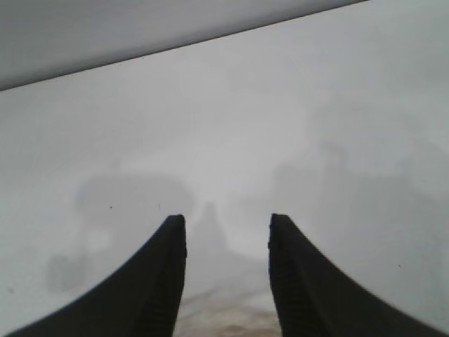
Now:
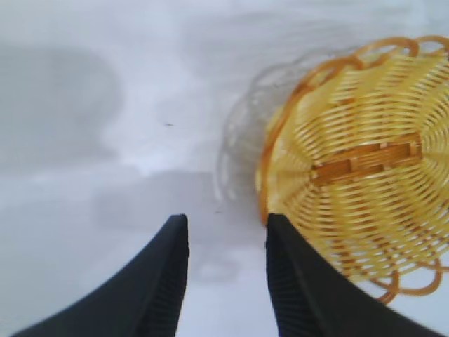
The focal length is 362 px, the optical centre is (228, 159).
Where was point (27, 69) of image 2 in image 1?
[221, 280]
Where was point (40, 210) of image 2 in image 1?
out of view
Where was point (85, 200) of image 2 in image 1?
out of view
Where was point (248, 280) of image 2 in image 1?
out of view
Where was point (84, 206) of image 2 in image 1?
out of view
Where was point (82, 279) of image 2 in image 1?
out of view
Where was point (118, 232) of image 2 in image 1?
out of view
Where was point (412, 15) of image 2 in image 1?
out of view
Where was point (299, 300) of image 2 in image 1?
on the gripper
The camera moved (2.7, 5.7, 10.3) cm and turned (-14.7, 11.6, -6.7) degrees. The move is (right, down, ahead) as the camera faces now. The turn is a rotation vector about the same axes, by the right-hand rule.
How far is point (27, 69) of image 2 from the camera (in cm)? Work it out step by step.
Same point in image 1: (221, 280)
Lens distortion: small
Without the rotation = (221, 280) rotated by (14.7, -11.6, 6.7) degrees = (140, 179)
Shift in x = 140 − 27 = 113 px
Pixels from centre = 140 − 228 = -88 px
Depth = (focal length × move right − pixels from centre × move ahead) / shift = (362 × 2.7 − (-88) × 10.3) / 113 = (977.4 − (-906.4)) / 113 = 1883.8 / 113 = 16.7 cm
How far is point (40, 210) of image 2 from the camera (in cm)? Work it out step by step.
Same point in image 1: out of view, so can't triangulate
Estimated depth ≈ 17.7 cm
